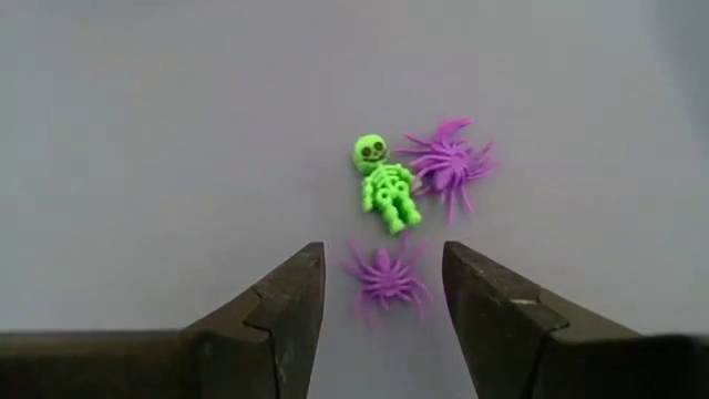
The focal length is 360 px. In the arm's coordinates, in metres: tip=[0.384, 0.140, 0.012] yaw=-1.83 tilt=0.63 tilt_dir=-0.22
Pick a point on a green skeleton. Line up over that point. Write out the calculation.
Green skeleton: pixel (386, 190)
Where the gripper would land: (388, 264)
Offset right in the picture ≈ 0.000 m
Offset up in the picture ≈ 0.025 m
Picture right, in the arm's axes = (cos(yaw), sin(yaw)) = (cos(-1.83), sin(-1.83)) = (-0.256, -0.967)
Picture up, in the arm's axes = (-sin(yaw), cos(yaw)) = (0.967, -0.256)
Move = offset right × picture right + offset up × picture up = 0.000 × (-0.256, -0.967) + 0.025 × (0.967, -0.256) = (0.024, -0.006) m
New position = tip + move = (0.384, 0.140) + (0.024, -0.006) = (0.408, 0.134) m
Length of the move = √(0.024² + (-0.006)²) = 0.025 m
Lined up to begin with (within 0.02 m)? 0.025 ≥ 0.02, so no
